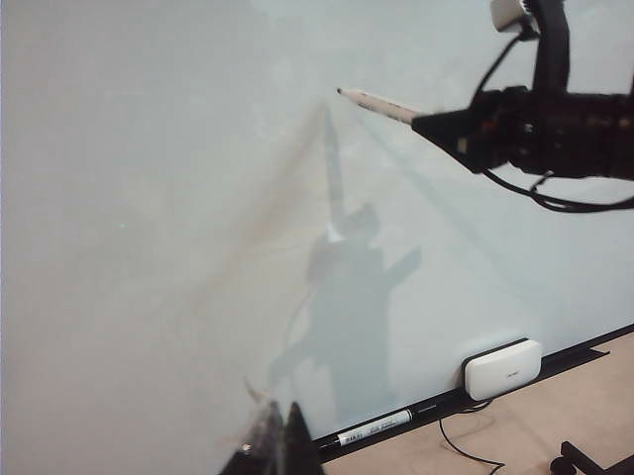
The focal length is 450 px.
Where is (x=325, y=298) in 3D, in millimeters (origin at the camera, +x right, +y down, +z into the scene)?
(0, 72, 536)

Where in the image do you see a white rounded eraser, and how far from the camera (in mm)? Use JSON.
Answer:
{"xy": [504, 369], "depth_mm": 645}

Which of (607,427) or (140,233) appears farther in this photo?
(607,427)

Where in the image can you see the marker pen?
(381,104)

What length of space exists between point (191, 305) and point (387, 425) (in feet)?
1.043

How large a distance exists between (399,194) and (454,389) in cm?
31.4

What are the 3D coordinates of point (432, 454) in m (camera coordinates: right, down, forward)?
(0.333, 0.675, 1.410)

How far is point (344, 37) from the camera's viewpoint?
0.458 metres

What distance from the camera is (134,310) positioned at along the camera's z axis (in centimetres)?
45.8

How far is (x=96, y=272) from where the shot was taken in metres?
0.435

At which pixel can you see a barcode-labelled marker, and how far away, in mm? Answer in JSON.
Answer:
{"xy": [375, 428], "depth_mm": 604}

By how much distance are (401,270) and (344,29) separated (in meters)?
0.286

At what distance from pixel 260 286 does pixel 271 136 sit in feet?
0.542

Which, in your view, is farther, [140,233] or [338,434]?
[338,434]

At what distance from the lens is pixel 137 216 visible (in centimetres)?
43.4

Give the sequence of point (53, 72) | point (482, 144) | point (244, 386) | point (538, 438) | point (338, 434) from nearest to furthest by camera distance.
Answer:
point (482, 144) < point (53, 72) < point (244, 386) < point (338, 434) < point (538, 438)

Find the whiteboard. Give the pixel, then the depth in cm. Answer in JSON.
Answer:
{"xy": [150, 198], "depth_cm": 43.4}

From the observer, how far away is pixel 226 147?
44.7 cm

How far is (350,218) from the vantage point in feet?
1.703

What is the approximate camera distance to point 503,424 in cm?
150.3

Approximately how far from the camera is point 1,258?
0.402 metres
